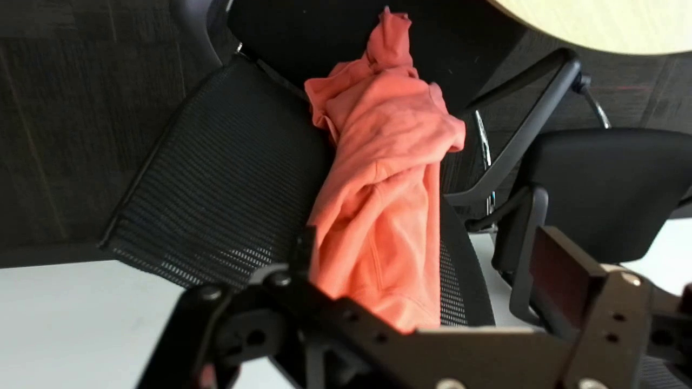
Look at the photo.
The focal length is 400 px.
Prompt: Could you estimate how far the chair at [232, 167] is from the camera? (in inches) Tell me briefly.
Response: Approximately 16 inches.

Prompt: I need to know: is pixel [340, 207] over 7.2 inches from the camera? Return a boolean.
Response: true

Prompt: distance from the chair at [232, 167] to pixel [145, 40]? (in inches) Tell me briefly.
Response: Estimated: 33 inches.

Prompt: Let me know the depth of pixel [145, 40]. (in inches) Tell me briefly.
Response: Maybe 41 inches.

Prompt: Distance of pixel [288, 111] from the lens? (in inches) Tell me briefly.
Response: 22 inches or so.

Prompt: How far does pixel [376, 150] lie from the point of view of this shot? (in inches) Tell me briefly.
Response: Somewhere near 18 inches.

